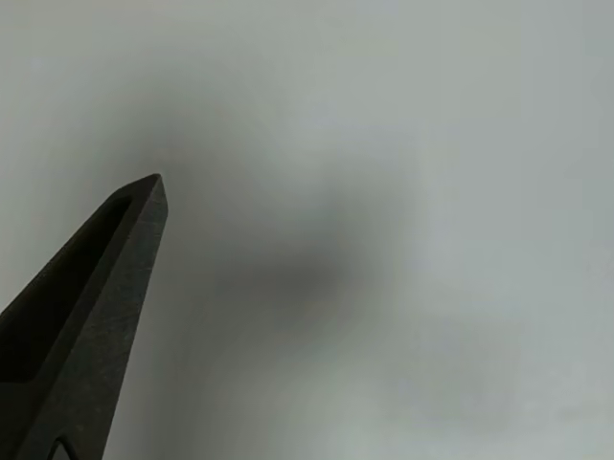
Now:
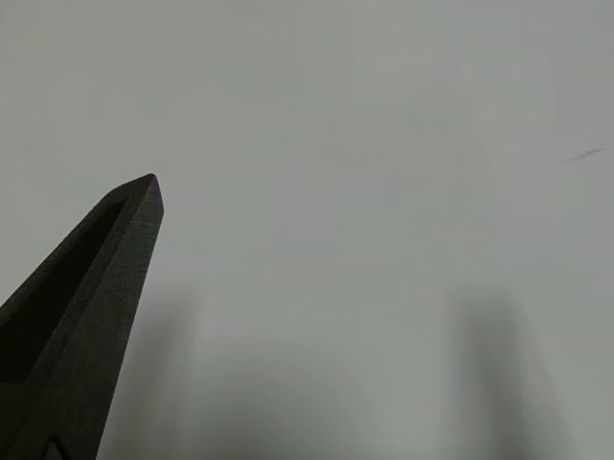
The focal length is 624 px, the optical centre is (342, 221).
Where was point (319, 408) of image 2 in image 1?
out of view
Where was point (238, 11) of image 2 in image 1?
[267, 188]
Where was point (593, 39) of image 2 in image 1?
[603, 261]
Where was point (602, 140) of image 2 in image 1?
[585, 398]
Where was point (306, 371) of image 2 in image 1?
out of view
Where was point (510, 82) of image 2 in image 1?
[518, 317]
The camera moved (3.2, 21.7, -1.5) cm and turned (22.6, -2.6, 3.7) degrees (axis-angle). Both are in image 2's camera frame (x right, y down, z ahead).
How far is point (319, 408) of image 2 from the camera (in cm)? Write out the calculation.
Same point in image 1: out of view, so can't triangulate
Estimated depth ≈ 18.7 cm
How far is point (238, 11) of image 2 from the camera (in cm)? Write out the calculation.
Same point in image 1: (267, 188)
Lens distortion: small
Without the rotation = (267, 188) rotated by (-22.6, 2.6, -3.7) degrees = (299, 447)
Shift in y = 447 - 11 = 436 px
Pixels from centre = 447 - 221 = 226 px
Depth = (focal length · move down - pixels from centre · move ahead) / shift = (624 · 21.7 - 226 · (-1.5)) / 436 = (13540.8 - (-339)) / 436 = 13879.8 / 436 = 31.8 cm
